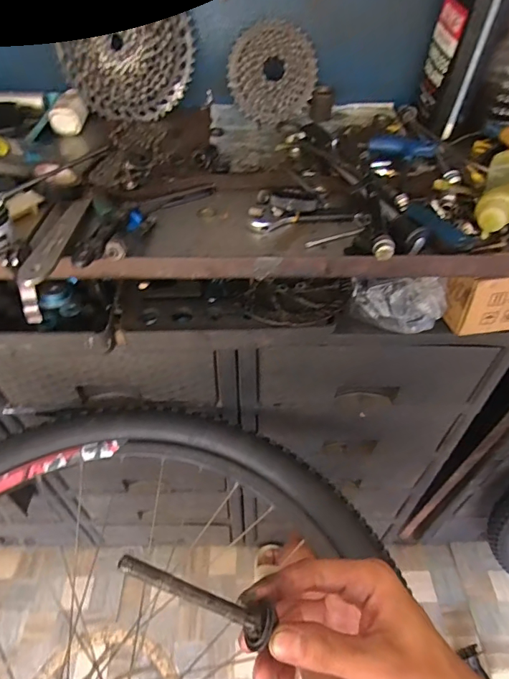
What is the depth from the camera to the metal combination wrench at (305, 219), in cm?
48.3
